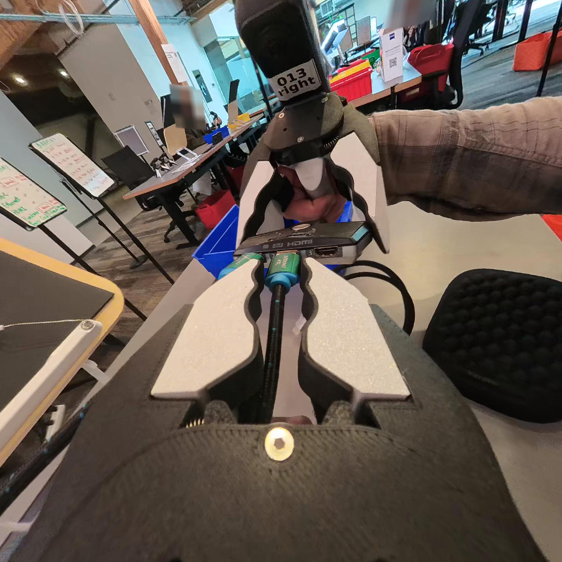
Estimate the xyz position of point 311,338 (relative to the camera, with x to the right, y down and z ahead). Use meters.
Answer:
(0.010, 0.019, 0.078)

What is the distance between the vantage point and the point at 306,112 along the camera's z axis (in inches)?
8.19

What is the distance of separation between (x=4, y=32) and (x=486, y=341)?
22.767 ft

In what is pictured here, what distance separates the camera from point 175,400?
6.1 centimetres

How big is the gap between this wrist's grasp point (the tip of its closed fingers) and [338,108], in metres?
0.148

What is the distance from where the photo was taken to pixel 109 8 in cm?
431.6

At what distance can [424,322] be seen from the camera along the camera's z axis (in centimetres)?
31.8

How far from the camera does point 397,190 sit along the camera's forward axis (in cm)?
28.0

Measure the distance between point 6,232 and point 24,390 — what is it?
15.009 ft

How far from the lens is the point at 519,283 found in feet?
0.947

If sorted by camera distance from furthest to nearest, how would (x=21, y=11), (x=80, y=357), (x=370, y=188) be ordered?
(x=21, y=11), (x=80, y=357), (x=370, y=188)

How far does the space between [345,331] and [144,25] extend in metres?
5.065

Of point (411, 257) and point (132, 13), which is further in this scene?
point (132, 13)

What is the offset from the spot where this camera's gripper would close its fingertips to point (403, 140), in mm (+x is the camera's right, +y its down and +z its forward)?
(129, -137, 105)

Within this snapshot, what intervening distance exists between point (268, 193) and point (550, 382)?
30.8 centimetres

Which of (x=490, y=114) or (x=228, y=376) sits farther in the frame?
(x=490, y=114)

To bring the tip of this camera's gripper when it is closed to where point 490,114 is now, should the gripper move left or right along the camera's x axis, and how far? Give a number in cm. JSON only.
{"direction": "right", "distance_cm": 20.6}

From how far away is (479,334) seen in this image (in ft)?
0.867

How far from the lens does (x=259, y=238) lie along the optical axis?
17.8 centimetres

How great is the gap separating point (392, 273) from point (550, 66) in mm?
4494

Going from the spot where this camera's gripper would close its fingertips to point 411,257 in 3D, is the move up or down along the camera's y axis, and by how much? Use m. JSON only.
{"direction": "up", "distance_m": 0.031}

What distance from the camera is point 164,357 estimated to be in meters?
0.072

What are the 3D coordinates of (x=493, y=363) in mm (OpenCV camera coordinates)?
(216, 84, 240)

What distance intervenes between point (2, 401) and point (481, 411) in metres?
0.454

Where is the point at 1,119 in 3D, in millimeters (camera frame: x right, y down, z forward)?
(-5470, -3169, 4621)

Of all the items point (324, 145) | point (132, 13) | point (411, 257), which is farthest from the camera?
point (132, 13)

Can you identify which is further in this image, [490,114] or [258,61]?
[490,114]
